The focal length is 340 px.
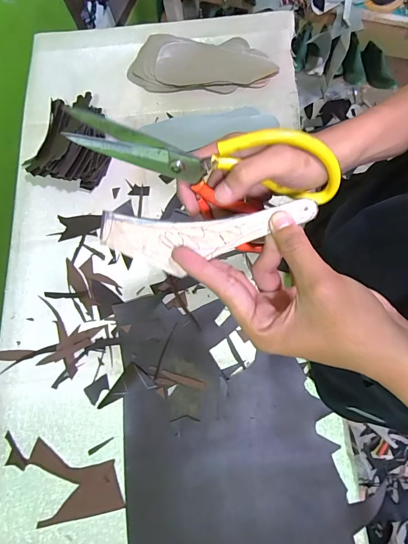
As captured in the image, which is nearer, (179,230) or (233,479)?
(179,230)

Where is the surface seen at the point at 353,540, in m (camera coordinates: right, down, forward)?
(0.226, 0.397, 0.541)

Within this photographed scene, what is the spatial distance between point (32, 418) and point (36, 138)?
0.549 meters

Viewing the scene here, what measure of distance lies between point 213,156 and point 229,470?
1.690 feet

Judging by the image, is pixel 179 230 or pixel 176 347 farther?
pixel 176 347

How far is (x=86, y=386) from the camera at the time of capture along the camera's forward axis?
0.623 metres

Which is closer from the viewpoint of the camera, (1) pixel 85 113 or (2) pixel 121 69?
(1) pixel 85 113

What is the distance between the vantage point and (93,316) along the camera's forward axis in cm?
64.9

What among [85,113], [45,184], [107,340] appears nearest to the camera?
[85,113]

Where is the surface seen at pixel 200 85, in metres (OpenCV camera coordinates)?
(-0.007, -0.407, 0.703)

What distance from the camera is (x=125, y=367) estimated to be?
0.622m

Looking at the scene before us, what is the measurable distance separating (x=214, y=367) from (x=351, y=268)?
0.346 metres

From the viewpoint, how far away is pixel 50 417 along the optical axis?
0.619m

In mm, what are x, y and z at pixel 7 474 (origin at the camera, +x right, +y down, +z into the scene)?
(-316, 322, 606)

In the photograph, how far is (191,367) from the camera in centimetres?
60.8

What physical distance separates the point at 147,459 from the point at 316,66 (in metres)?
1.307

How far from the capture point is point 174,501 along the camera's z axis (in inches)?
22.60

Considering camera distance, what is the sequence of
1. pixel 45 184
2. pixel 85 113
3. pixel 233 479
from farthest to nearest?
pixel 45 184 → pixel 233 479 → pixel 85 113

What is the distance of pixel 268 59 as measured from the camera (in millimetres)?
696

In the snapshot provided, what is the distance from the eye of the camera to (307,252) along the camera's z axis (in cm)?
21.4

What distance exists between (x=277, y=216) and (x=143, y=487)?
53.3cm

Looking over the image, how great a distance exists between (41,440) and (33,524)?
0.114 m

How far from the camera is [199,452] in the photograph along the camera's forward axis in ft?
1.925
